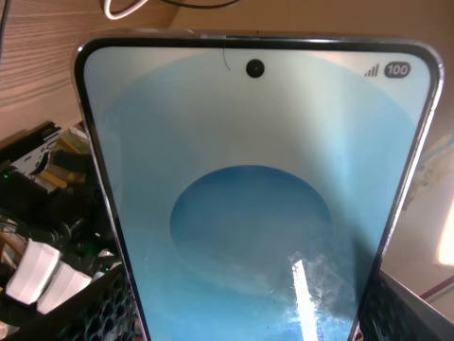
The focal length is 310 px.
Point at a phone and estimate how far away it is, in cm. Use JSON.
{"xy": [258, 131], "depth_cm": 6.6}
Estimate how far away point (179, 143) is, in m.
0.07
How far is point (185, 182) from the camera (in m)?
0.07
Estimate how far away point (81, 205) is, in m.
0.45
